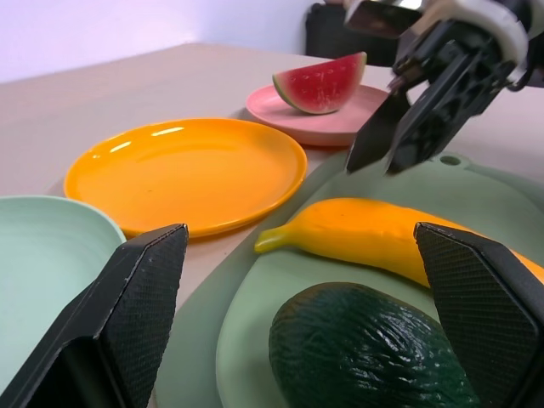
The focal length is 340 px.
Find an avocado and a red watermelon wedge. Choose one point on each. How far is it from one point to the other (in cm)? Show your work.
Avocado: at (350, 346), depth ≈ 10.3 cm
Red watermelon wedge: at (318, 89), depth ≈ 38.9 cm
Offset in the image plane ≈ 18.1 cm
Depth offset = 38.9 − 10.3 = 28.6 cm
Total distance = √(offset in the image plane² + depth offset²) = √(18.1² + 28.6²) = 33.8 cm
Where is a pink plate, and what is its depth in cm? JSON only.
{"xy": [269, 104], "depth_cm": 43.9}
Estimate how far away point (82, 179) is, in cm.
27.1
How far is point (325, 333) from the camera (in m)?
0.108
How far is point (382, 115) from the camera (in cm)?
24.5
